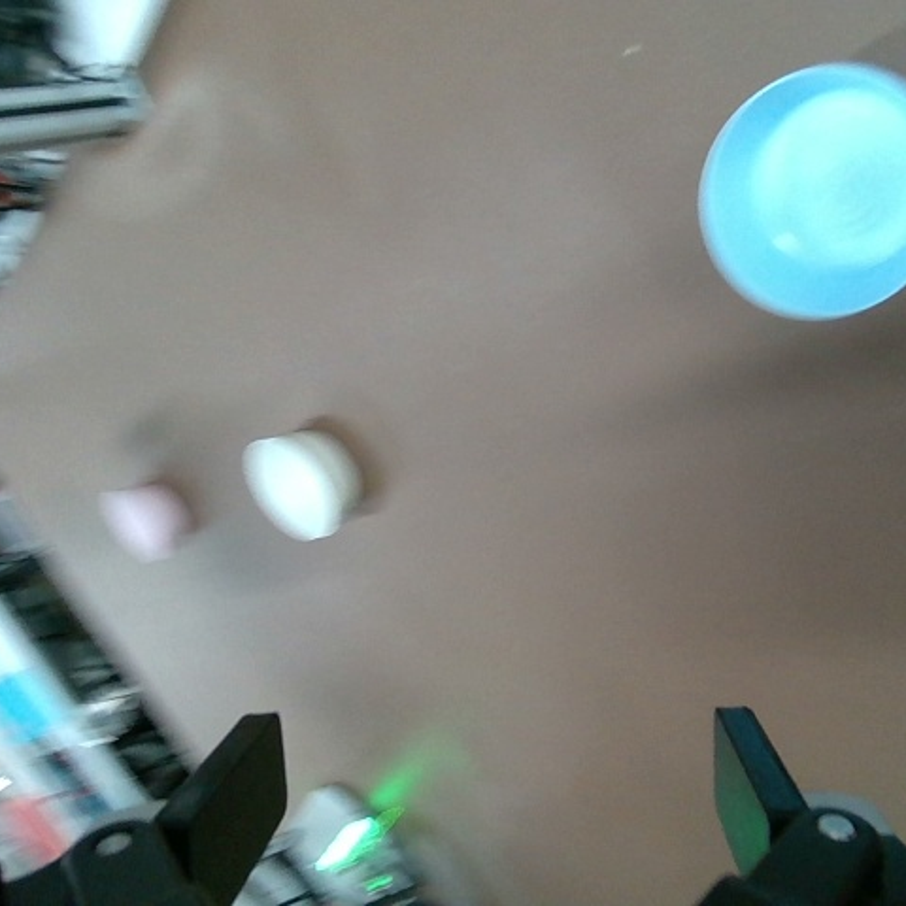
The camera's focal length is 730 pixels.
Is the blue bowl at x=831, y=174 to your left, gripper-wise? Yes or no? No
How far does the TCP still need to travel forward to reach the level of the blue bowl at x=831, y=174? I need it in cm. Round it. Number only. 24
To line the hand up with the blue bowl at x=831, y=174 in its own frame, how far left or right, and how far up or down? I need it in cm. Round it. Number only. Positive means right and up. 16, 18
